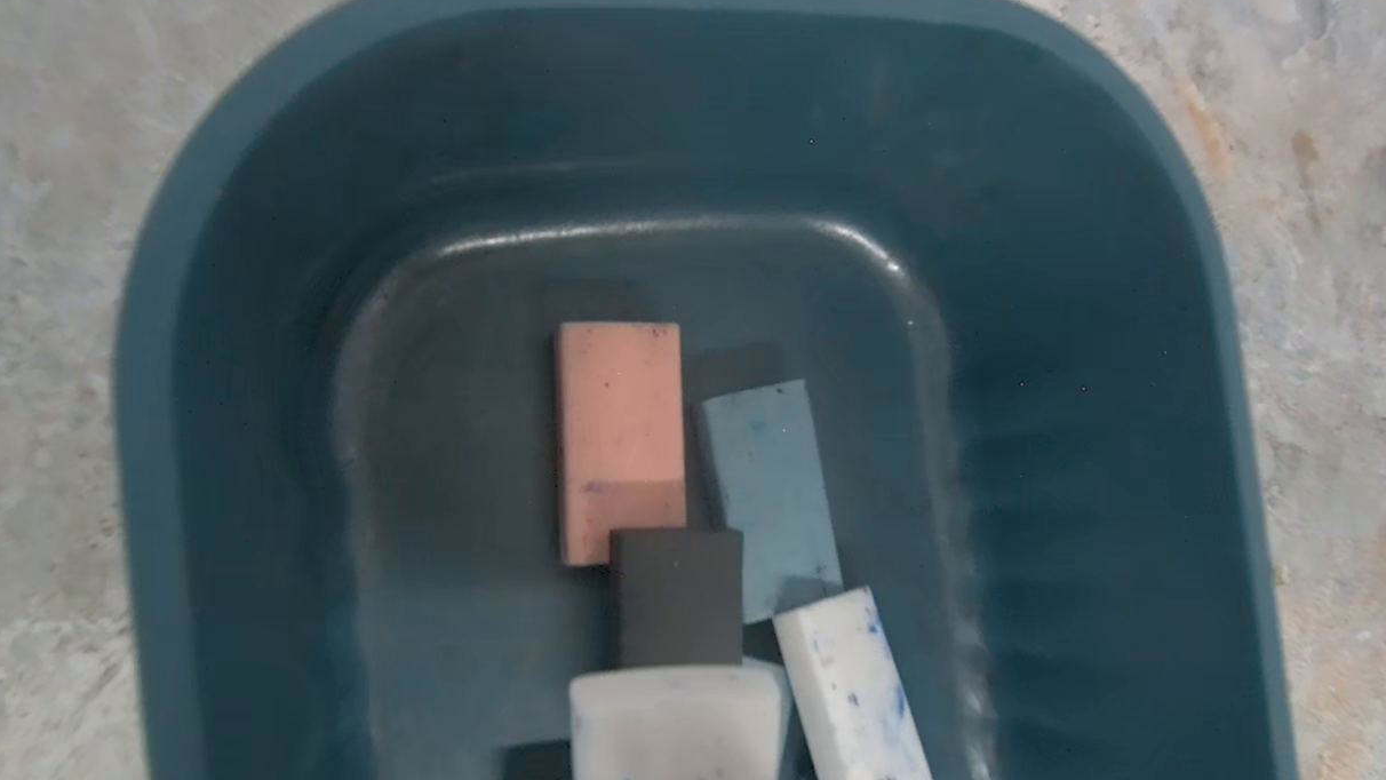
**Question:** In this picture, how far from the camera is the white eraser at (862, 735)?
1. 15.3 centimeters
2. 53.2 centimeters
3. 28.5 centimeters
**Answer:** 1

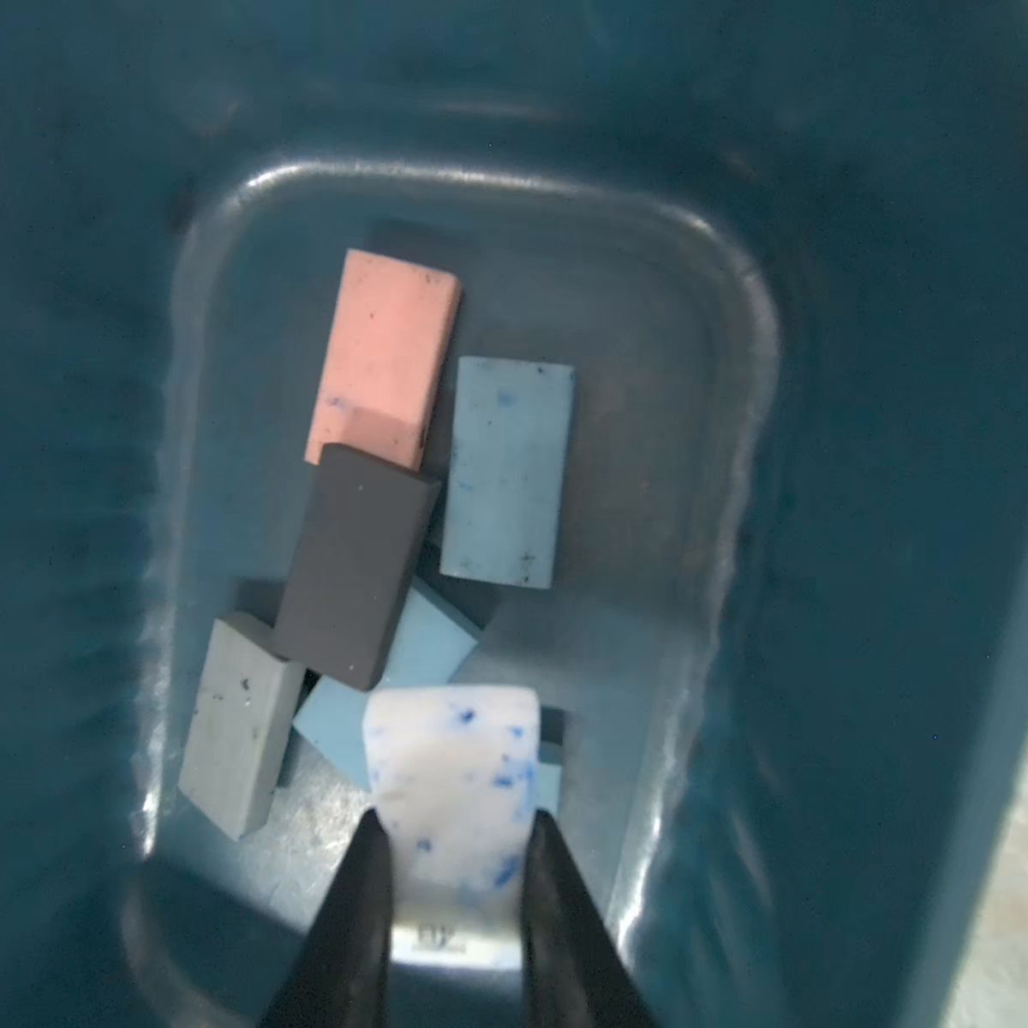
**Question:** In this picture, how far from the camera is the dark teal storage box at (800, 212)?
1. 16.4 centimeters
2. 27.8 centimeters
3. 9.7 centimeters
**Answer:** 3

